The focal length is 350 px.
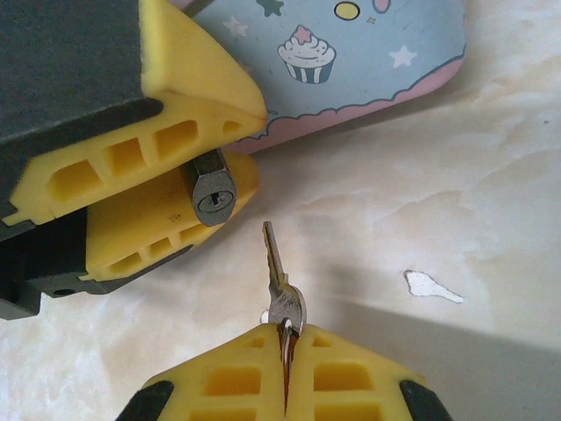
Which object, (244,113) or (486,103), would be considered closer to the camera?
(244,113)

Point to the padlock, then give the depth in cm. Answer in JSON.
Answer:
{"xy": [211, 196], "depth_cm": 10.1}

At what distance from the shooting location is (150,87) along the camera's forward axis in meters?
0.066

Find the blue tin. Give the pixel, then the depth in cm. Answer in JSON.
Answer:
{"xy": [351, 61], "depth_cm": 10.8}

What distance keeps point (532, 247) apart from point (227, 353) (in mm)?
79

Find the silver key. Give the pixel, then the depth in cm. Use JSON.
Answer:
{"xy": [279, 281], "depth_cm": 9.9}

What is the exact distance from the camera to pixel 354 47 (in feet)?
0.344

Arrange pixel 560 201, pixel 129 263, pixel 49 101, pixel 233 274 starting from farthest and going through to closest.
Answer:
pixel 233 274 → pixel 129 263 → pixel 560 201 → pixel 49 101

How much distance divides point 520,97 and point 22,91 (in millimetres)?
130

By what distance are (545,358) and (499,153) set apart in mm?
57

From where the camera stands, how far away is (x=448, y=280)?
0.306 ft

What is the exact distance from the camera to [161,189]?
103 mm

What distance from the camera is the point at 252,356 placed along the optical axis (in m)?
0.074

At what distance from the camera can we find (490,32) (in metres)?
0.125

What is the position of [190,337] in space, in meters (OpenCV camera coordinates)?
(-0.035, 0.048, 0.135)

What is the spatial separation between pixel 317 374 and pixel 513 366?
0.150ft

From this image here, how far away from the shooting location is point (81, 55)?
0.064 m

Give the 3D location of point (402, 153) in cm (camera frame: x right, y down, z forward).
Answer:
(4.3, -2.1, 12.1)

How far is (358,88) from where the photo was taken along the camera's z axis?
0.113 metres
